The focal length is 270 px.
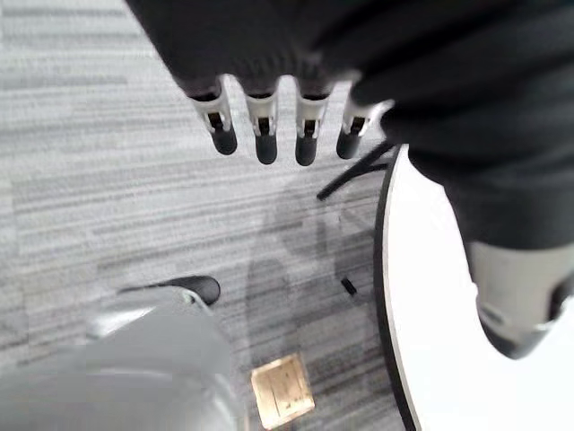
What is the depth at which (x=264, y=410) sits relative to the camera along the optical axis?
0.540m

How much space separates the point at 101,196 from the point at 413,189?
0.574 metres

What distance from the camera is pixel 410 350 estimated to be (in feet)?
0.781

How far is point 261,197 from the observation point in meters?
0.627

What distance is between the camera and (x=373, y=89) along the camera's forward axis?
6.8 centimetres

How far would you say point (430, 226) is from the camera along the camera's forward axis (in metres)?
0.282

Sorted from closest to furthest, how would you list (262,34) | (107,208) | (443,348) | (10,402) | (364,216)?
(262,34) < (10,402) < (443,348) < (107,208) < (364,216)

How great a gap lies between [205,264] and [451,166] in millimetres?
555

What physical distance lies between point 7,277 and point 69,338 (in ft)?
0.518

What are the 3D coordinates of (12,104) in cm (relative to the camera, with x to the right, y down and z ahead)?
(-56.4, -23.8, 53.3)

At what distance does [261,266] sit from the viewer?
595 mm

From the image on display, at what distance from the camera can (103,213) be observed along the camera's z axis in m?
0.541

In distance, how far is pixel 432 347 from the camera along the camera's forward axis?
0.809 ft

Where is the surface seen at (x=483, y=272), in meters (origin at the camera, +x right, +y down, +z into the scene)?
(0.056, 0.014, 0.080)

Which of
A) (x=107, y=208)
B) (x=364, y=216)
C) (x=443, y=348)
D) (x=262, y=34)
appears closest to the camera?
(x=262, y=34)

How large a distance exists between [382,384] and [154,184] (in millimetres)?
664

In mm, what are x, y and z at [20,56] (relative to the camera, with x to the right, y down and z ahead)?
(-569, -348, 550)

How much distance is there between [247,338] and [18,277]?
43.2cm

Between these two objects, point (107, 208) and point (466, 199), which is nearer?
point (466, 199)

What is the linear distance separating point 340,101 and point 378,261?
24.06 inches

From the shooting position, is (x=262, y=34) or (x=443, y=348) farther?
(x=443, y=348)

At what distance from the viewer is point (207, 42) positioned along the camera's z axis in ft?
0.212

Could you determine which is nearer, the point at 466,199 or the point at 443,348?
the point at 466,199
